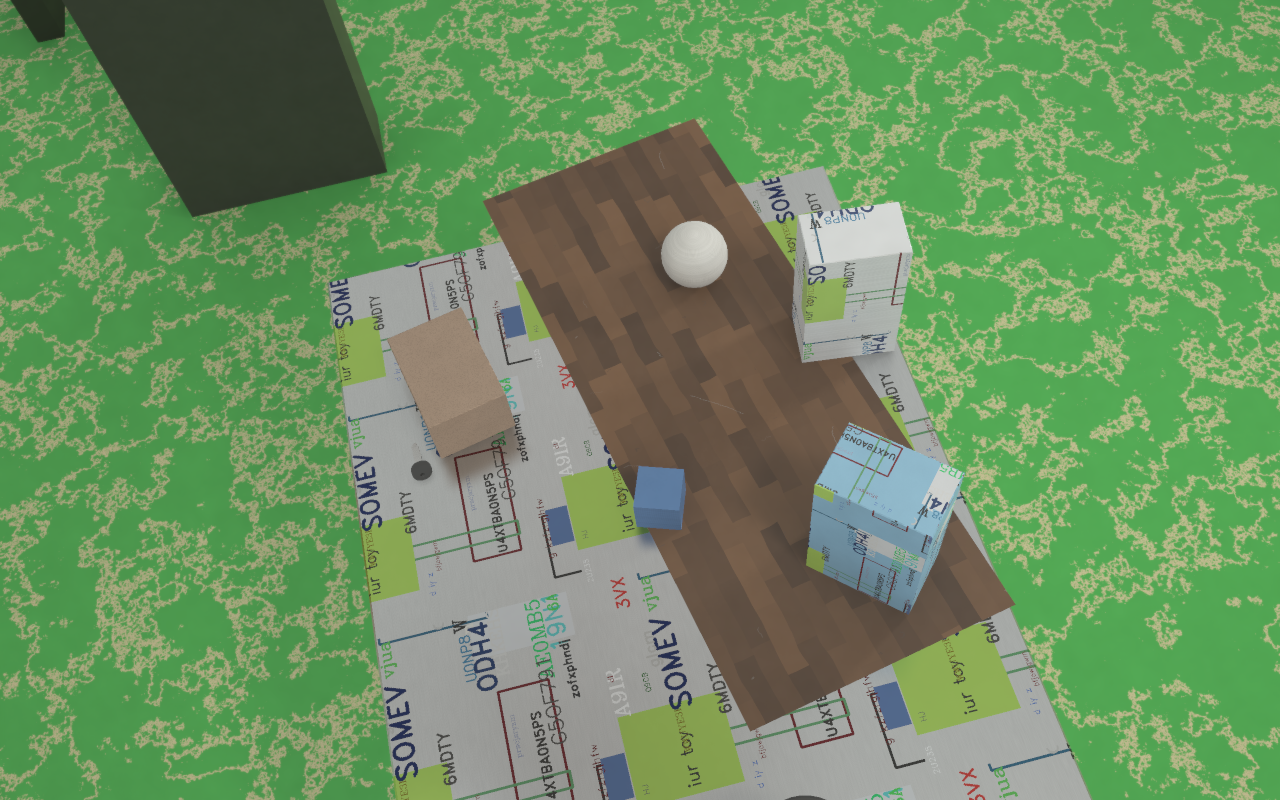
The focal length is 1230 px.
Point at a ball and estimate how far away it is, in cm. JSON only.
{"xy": [694, 254], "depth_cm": 120.3}
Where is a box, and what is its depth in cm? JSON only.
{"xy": [452, 382], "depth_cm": 114.8}
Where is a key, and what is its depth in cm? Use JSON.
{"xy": [420, 465], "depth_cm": 117.0}
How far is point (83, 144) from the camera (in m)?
2.544
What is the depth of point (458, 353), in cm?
116.5
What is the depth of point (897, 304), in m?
1.132
